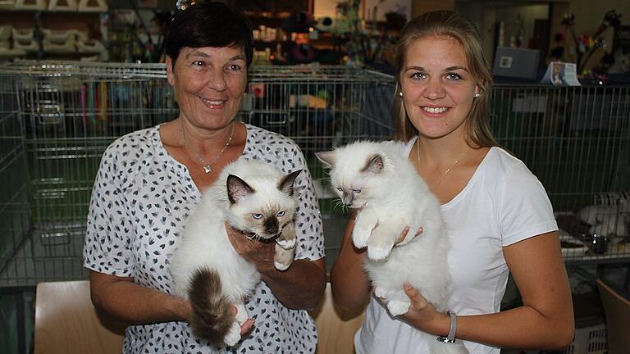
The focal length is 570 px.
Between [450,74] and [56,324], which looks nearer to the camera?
[450,74]

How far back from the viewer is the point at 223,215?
138 centimetres

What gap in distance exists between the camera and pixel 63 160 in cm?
329

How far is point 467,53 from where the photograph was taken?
1.36 m

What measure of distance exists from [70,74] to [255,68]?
0.94 m

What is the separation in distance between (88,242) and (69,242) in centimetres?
142

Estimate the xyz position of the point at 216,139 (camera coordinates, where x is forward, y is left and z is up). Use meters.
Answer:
(1.63, 0.28, 0.11)

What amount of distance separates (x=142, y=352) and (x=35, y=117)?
5.83 ft

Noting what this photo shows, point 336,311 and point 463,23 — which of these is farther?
point 336,311

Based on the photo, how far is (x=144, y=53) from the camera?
4.44 m

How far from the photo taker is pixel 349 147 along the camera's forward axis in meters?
1.55

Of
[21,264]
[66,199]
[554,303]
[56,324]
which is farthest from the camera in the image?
[66,199]

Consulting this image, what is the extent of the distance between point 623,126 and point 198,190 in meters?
2.37

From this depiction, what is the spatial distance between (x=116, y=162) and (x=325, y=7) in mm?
5823

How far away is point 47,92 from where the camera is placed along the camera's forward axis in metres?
3.08

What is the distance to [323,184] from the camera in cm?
265

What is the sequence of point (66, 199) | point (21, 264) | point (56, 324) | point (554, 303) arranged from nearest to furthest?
point (554, 303) < point (56, 324) < point (21, 264) < point (66, 199)

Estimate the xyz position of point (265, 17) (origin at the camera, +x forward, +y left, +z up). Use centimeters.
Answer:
(661, 58, 186)

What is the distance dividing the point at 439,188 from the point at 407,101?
251 mm

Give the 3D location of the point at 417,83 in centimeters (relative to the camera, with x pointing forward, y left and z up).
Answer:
(138, -25, 23)

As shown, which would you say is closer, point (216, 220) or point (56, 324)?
point (216, 220)

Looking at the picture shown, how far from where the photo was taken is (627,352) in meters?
1.96

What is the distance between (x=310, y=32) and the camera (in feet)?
15.3
